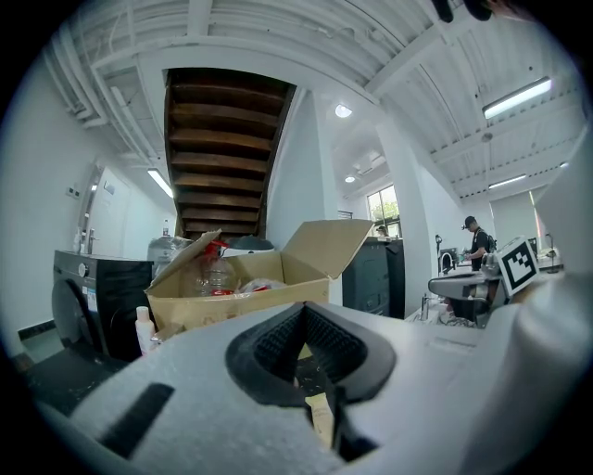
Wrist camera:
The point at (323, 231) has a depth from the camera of 26 inches.
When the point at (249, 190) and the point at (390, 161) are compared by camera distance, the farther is the point at (249, 190).
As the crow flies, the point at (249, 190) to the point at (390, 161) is 66 inches.
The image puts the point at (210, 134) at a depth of 45 inches.
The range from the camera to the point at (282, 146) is 68 inches.
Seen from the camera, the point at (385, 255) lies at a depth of 44 inches.
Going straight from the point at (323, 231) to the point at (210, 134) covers 62 inches.
